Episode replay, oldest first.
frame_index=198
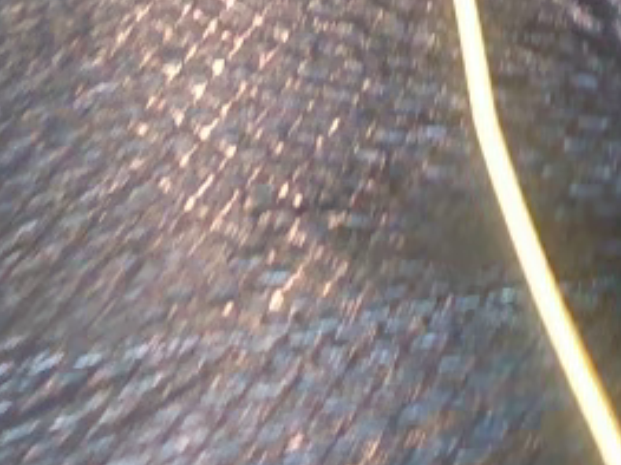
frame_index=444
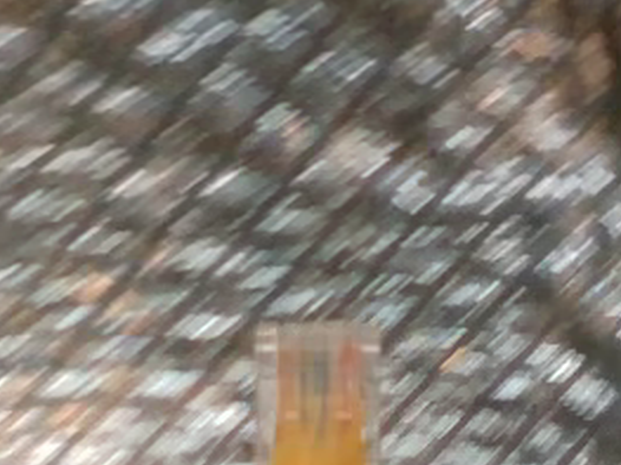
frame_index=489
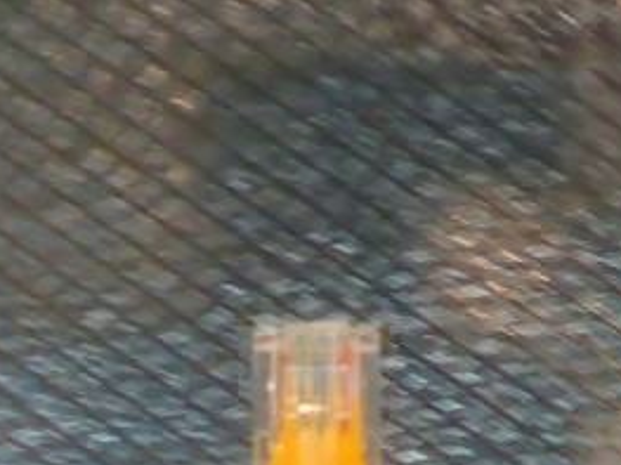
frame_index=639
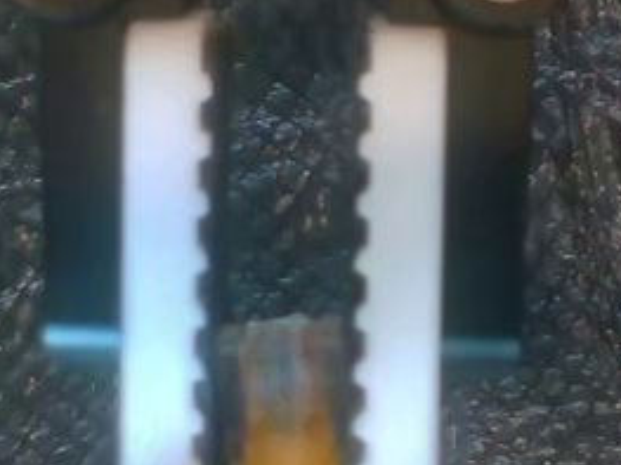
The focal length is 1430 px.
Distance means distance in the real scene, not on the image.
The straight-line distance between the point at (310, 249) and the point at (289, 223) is 1 cm.
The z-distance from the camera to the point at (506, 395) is 41 cm.
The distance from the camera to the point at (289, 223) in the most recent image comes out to 43 cm.
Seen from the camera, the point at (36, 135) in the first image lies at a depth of 39 cm.
